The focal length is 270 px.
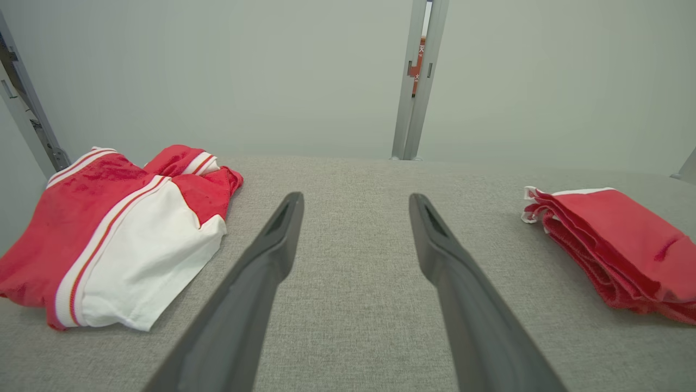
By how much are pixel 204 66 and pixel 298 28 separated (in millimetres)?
251

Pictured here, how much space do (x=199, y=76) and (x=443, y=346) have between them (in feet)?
2.47

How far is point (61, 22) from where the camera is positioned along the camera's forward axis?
1.894 feet

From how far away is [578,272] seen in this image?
252 millimetres

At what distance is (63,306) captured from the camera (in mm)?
174

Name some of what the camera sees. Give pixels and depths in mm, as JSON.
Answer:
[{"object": "crumpled garment", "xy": [109, 234], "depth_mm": 213}, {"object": "folded garment", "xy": [614, 245], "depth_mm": 214}]

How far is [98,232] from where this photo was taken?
8.36 inches

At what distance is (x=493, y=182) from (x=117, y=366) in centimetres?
46.4

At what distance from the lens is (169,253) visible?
0.21m

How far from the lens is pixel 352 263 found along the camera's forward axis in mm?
250

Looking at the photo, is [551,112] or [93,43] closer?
[93,43]

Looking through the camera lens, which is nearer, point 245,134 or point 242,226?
point 242,226

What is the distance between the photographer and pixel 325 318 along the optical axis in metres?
0.20

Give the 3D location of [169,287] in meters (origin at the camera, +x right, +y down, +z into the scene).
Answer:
(-0.140, 0.079, 0.206)

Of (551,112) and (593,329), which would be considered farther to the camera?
(551,112)

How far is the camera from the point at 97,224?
0.710 ft

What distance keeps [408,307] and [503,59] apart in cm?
70.7

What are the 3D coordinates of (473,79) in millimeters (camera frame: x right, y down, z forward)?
(328, -281, 686)
